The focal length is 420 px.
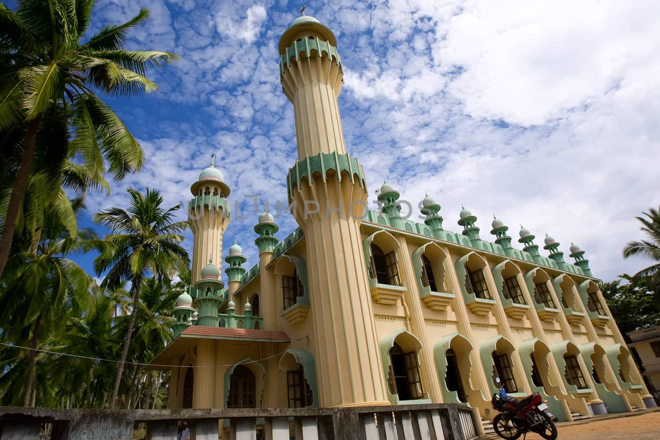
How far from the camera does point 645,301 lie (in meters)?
34.7

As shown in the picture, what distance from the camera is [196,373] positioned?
1473cm

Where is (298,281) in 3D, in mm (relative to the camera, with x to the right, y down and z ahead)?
(-1276, 2424, 16709)

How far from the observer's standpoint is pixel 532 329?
19245 millimetres

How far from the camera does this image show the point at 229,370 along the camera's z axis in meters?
14.7

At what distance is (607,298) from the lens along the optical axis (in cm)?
3694

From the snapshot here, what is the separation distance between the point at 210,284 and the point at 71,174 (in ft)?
20.0

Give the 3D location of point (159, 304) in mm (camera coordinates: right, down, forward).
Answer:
(-9815, 4842, 23819)

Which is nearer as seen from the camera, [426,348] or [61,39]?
[61,39]

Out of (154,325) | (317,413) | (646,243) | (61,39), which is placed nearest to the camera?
(317,413)

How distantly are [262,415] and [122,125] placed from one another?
1052cm

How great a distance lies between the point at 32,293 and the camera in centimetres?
1451

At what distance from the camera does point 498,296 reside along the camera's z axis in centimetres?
1830

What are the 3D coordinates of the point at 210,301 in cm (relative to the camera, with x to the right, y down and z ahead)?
(-430, 291, 1496)

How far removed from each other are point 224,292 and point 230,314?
659 cm

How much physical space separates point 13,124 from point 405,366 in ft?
45.1

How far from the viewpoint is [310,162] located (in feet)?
45.0

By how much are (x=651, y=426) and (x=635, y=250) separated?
2026 centimetres

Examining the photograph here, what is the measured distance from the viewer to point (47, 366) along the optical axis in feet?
73.1

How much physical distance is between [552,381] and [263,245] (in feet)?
42.8

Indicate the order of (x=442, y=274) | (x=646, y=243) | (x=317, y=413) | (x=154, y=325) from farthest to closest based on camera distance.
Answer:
1. (x=646, y=243)
2. (x=154, y=325)
3. (x=442, y=274)
4. (x=317, y=413)

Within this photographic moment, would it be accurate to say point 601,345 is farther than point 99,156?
Yes

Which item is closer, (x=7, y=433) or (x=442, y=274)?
(x=7, y=433)
